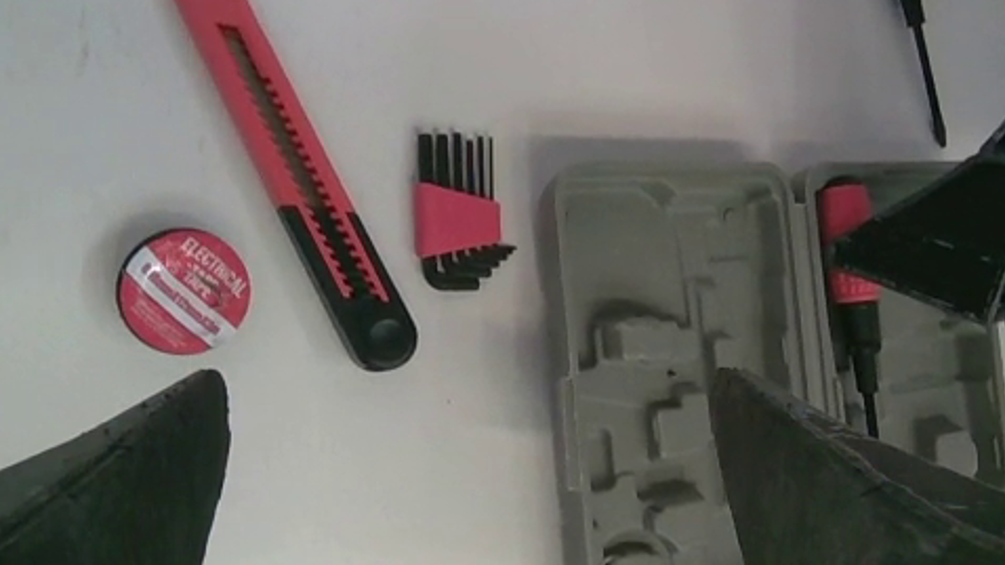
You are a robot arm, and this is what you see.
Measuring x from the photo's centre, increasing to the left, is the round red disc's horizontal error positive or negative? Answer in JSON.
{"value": "positive"}

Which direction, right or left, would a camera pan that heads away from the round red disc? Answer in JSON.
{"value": "right"}

